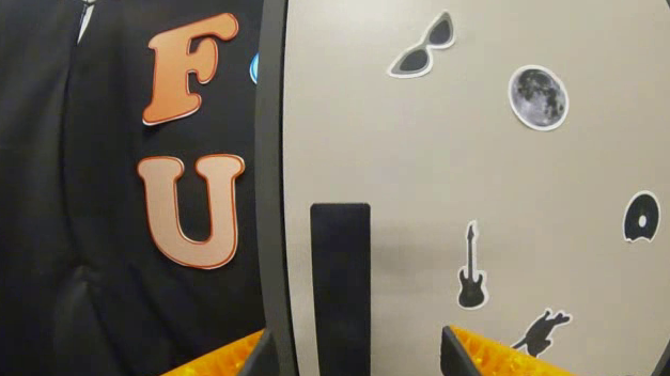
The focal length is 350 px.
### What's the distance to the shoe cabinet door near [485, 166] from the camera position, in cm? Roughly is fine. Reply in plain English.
The z-distance from the camera to the shoe cabinet door near [485, 166] is 19 cm.

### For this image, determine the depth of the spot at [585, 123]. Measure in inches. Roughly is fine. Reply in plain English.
The range from the camera to the spot at [585, 123] is 7 in.

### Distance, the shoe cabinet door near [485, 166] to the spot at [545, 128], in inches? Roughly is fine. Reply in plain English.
The distance from the shoe cabinet door near [485, 166] to the spot at [545, 128] is 2 in.

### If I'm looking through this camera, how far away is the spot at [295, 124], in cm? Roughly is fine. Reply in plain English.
In camera coordinates, the spot at [295, 124] has a depth of 21 cm.

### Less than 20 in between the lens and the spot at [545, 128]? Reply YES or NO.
YES

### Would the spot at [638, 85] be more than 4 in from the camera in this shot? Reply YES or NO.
YES

